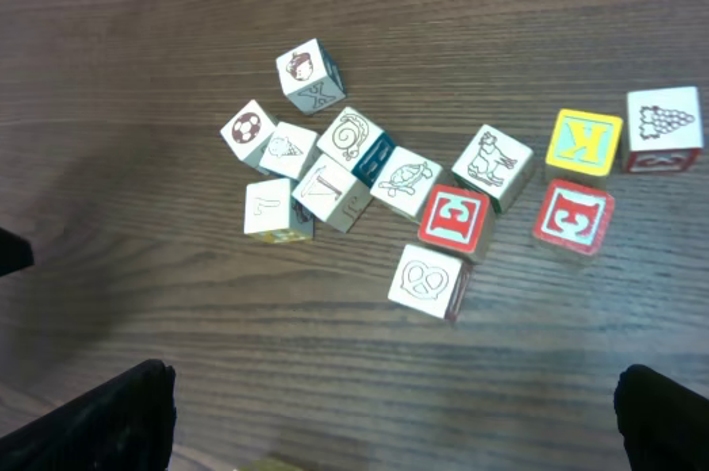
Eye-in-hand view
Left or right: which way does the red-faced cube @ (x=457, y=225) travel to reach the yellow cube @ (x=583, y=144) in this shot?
right
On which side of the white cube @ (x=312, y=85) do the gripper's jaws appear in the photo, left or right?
right
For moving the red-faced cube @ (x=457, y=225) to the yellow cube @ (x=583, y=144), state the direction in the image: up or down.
up
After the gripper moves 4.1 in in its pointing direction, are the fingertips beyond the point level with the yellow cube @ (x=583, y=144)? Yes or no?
No.
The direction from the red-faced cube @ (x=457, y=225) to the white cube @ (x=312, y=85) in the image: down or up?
up
